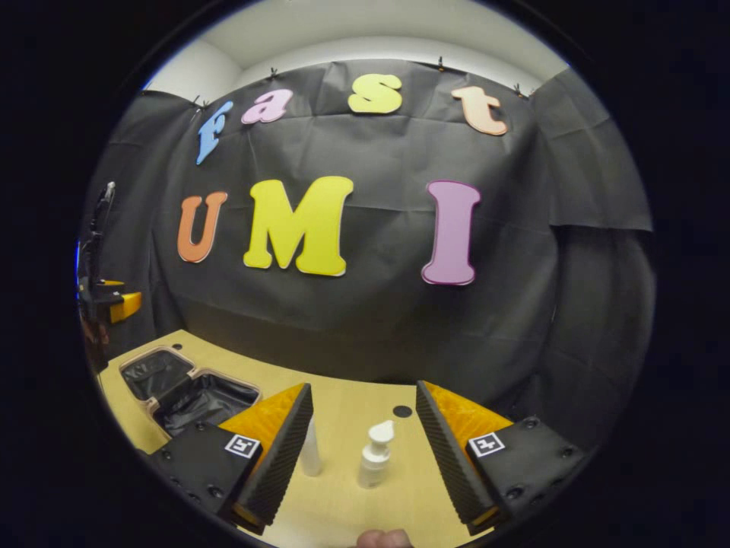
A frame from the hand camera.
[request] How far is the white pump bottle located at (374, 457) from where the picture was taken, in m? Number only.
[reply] 0.295
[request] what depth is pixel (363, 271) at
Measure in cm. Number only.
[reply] 73.5
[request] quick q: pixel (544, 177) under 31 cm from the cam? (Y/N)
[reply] N
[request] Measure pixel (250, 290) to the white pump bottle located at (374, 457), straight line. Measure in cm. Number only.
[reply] 71.5
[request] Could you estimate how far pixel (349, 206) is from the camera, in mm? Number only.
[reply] 725
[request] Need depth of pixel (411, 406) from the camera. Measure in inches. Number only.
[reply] 25.5
